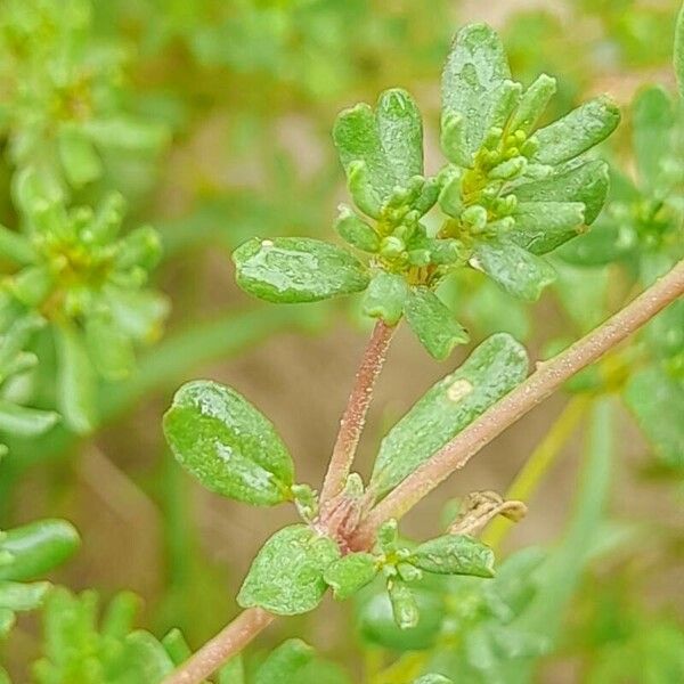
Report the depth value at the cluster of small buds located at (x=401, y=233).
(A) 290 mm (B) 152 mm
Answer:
B
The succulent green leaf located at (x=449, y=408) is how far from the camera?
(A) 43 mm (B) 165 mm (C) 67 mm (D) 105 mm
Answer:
B
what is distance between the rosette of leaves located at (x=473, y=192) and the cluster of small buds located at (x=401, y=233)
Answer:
6 mm
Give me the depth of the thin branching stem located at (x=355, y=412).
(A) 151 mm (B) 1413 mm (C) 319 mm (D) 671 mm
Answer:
A
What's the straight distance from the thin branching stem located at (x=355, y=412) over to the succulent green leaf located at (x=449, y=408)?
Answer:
15 mm
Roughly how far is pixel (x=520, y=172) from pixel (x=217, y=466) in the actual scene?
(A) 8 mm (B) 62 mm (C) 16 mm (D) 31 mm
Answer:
D
